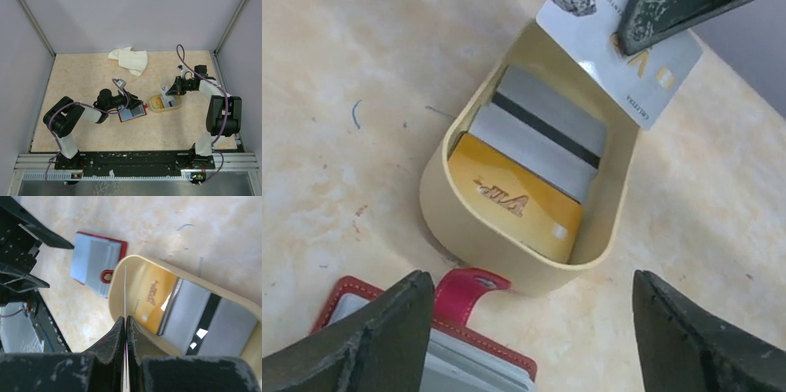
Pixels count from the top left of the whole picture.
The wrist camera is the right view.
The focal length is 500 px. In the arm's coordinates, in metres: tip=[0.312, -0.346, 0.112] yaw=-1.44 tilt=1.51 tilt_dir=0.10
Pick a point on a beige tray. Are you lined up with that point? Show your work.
Beige tray: at (432, 190)
Spot straight below the gripper: (443, 366)
Offset right in the picture ≈ -0.019 m
Offset up in the picture ≈ 0.080 m
Picture right, in the arm's axes = (cos(yaw), sin(yaw)) = (cos(-1.44), sin(-1.44)) = (0.130, -0.991)
Picture up, in the arm's axes = (-sin(yaw), cos(yaw)) = (0.991, 0.130)
Move = offset right * picture right + offset up * picture up = -0.019 * (0.130, -0.991) + 0.080 * (0.991, 0.130) = (0.077, 0.029) m
New position = tip + move = (0.312, -0.346) + (0.077, 0.029) = (0.389, -0.317) m
Length of the move = sqrt(0.077^2 + 0.029^2) = 0.082 m
Lined up (within 0.02 m)? 0.082 >= 0.02, so no
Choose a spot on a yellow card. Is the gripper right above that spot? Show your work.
Yellow card: at (518, 198)
Spot straight below the gripper: (443, 366)
Offset right in the picture ≈ 0.034 m
Offset up in the picture ≈ 0.104 m
Picture right, in the arm's axes = (cos(yaw), sin(yaw)) = (cos(-1.44), sin(-1.44)) = (0.130, -0.991)
Picture up, in the arm's axes = (-sin(yaw), cos(yaw)) = (0.991, 0.130)
Move = offset right * picture right + offset up * picture up = 0.034 * (0.130, -0.991) + 0.104 * (0.991, 0.130) = (0.107, -0.020) m
New position = tip + move = (0.312, -0.346) + (0.107, -0.020) = (0.419, -0.366) m
Length of the move = sqrt(0.107^2 + (-0.020)^2) = 0.109 m
Lined up (within 0.02 m)? 0.109 >= 0.02, so no
